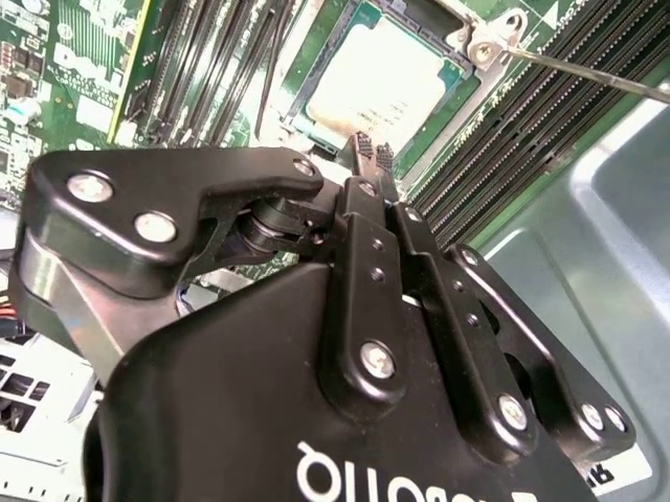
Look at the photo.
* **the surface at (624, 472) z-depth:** 0.116 m
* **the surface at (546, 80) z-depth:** 0.158 m
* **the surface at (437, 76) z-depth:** 0.152 m
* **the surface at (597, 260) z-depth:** 0.152 m
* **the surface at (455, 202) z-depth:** 0.191 m
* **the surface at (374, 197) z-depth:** 0.134 m
